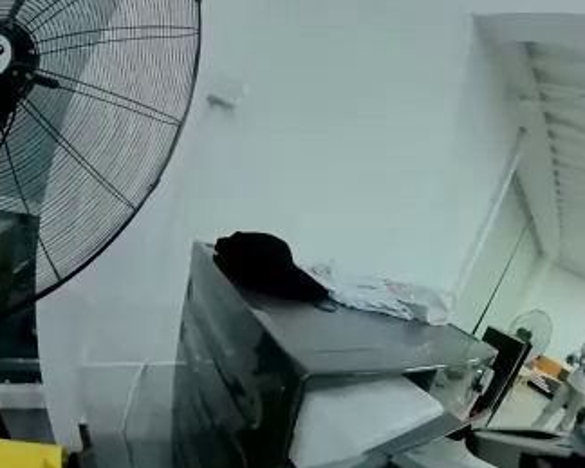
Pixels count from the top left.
Input: Which sits closer to the camera, the surface at <157, 358> or the surface at <362, 432>, in this frame?
Output: the surface at <362, 432>
Input: I want to know how far the surface at <360, 123> is from the camera.
Output: 43.0 in
Input: Which is the more faraway one, the surface at <268, 322> or the surface at <365, 311>?
Output: the surface at <365, 311>
Input: Which of the two, the surface at <430, 416> or the surface at <419, 214>, is further from the camera?
Output: the surface at <419, 214>
Input: How far apart, point to point, are the surface at <362, 432> and the surface at <419, 214>?
Output: 56.1 in
Input: Please give distance of the surface at <430, 416> from the surface at <268, 322>.
Output: 8.4 in
